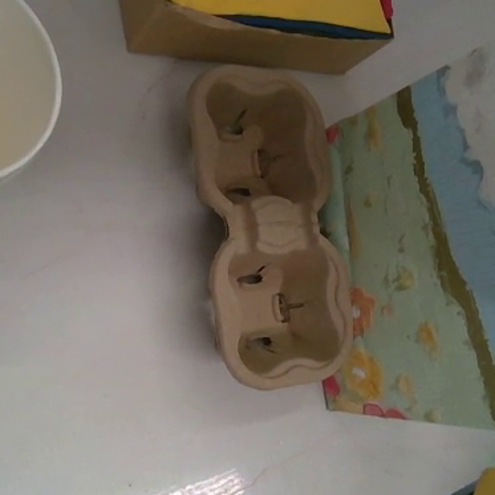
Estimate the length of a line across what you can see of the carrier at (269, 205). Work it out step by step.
Real size ≈ 21.0 cm
Endpoints: (253, 69), (291, 385)
Size in the image = √((291 − 253)² + (385 − 69)²) = 318 px
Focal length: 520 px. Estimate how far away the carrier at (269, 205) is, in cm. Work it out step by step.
Distance from the camera = focal length × real size / size in the image = 520 × 21.0 / 318 = 34.3 cm
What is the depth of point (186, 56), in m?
0.373
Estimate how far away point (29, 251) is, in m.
0.314
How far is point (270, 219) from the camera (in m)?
0.340
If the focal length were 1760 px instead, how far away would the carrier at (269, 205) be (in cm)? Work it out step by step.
Distance from the camera = focal length × real size / size in the image = 1760 × 21.0 / 318 = 116.2 cm
